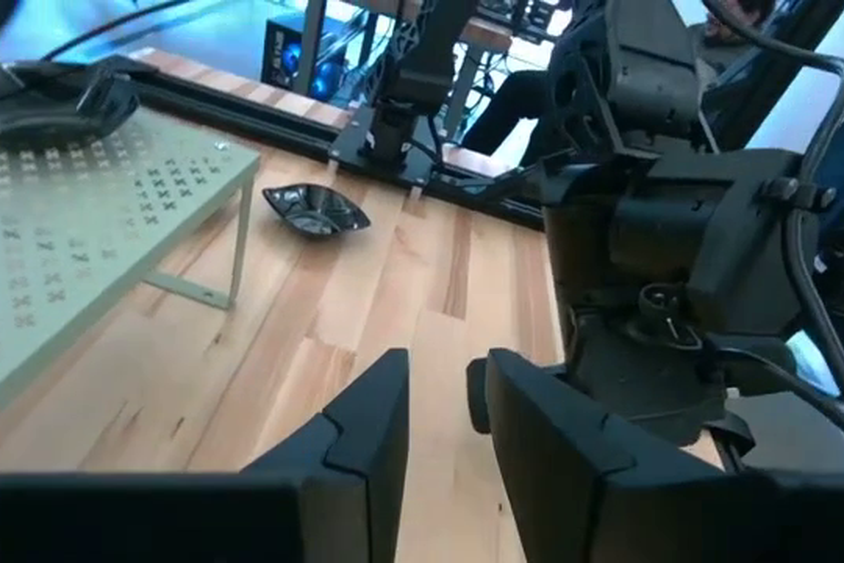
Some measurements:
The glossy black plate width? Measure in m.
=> 0.084
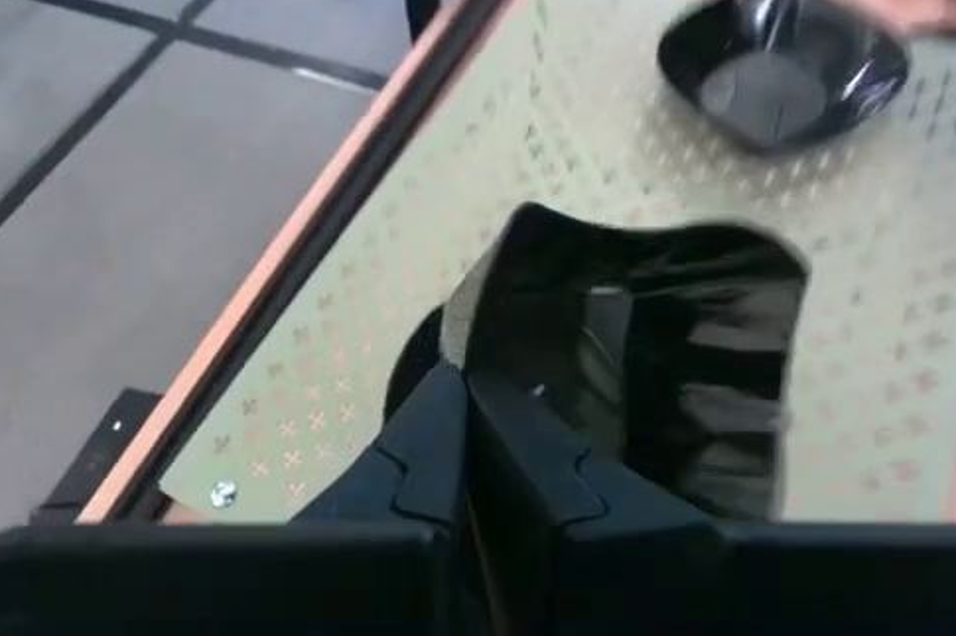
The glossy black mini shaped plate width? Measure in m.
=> 0.076
